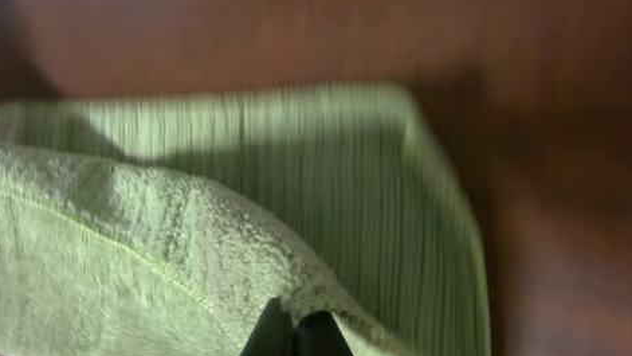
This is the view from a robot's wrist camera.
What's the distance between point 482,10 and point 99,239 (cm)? Approximately 18.3 centimetres
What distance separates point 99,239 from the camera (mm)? Approximately 197 millimetres
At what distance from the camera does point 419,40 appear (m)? Approximately 0.147 metres
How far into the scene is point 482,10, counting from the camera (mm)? Approximately 138 millimetres
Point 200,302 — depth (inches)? Approximately 6.9 inches
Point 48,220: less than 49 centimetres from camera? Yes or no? Yes
